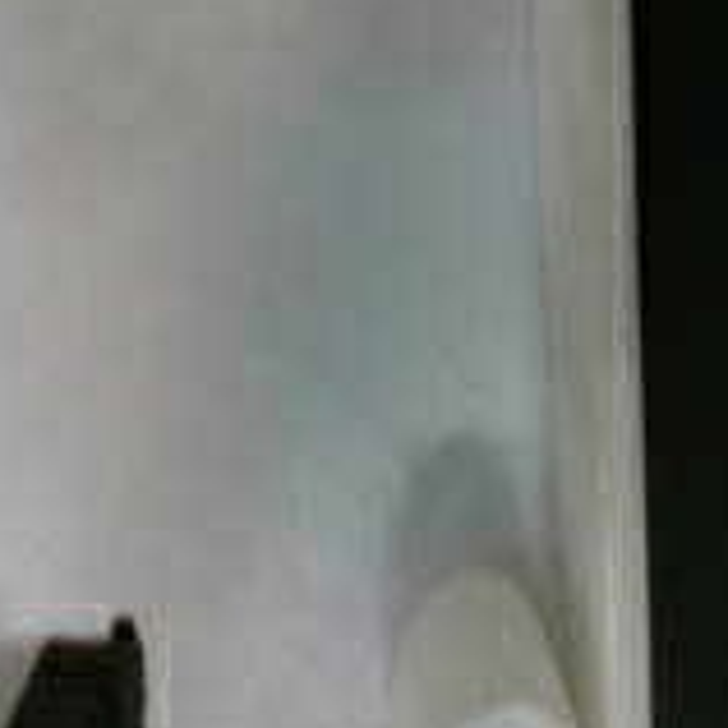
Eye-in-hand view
The distance between the lens and pixel (357,569) is 6 inches.
The distance between the lens and pixel (16,260) is 5 inches.
Between pixel (698,633) and pixel (476,684), the one more in the foreground is pixel (476,684).
